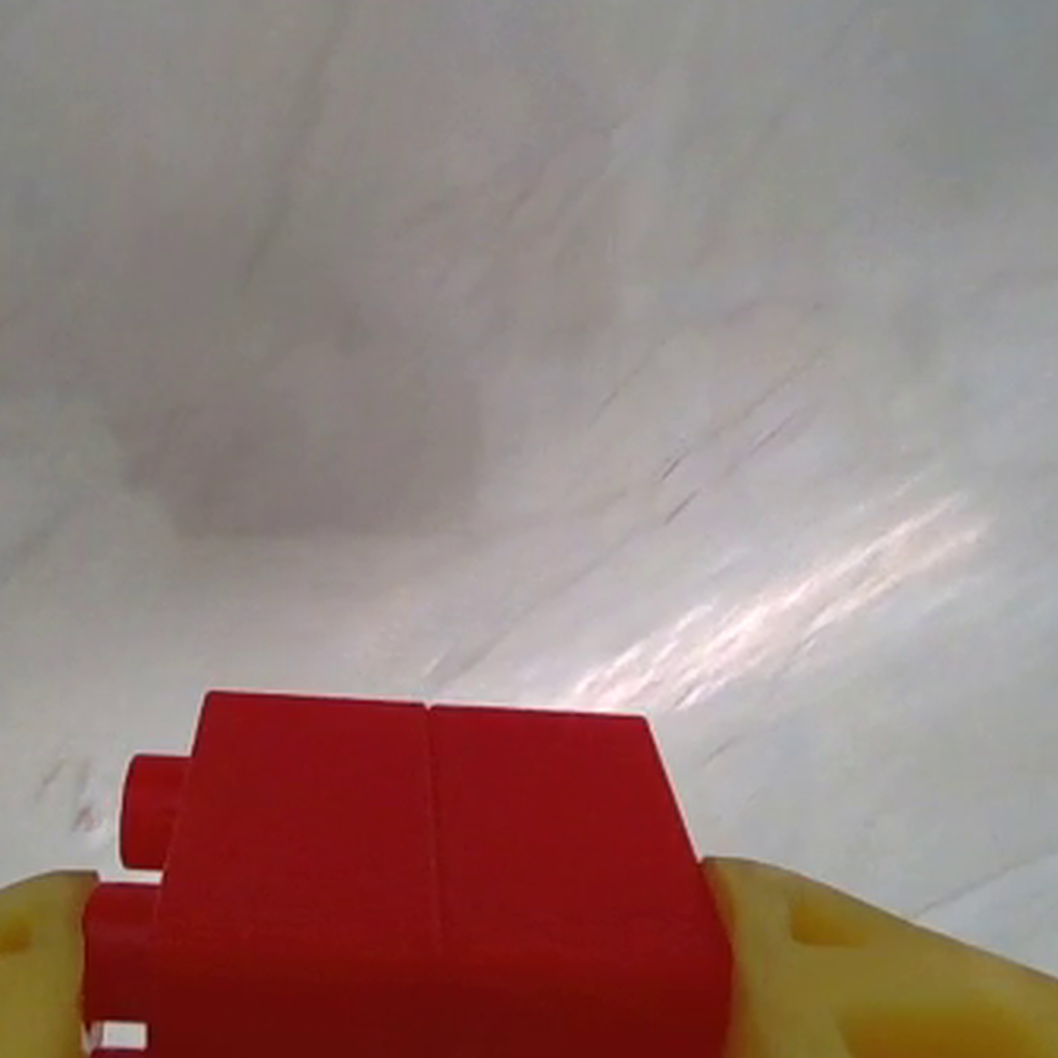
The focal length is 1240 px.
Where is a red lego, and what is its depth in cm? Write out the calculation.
Location: (422, 968)
Opposite edges: (89, 963), (729, 963)
Size in the image = 729 - 89 = 640 px
Physical size ≈ 4.0 cm
Distance = focal length * physical size / size in the image = 1240 * 4.0 / 640 = 7.8 cm
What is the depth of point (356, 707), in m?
0.104
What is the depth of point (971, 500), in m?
0.170
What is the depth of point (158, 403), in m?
0.155
